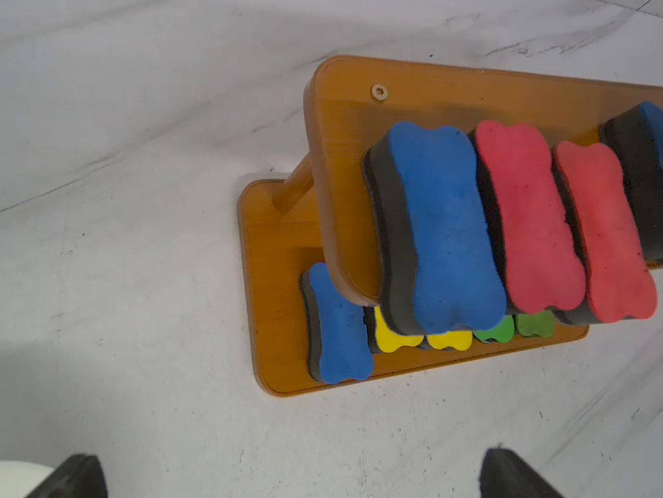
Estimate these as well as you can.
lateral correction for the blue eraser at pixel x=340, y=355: right
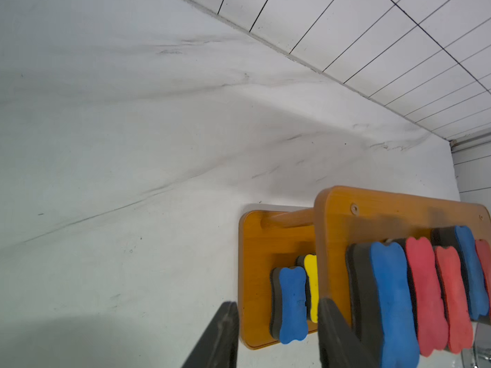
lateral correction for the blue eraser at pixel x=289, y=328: right
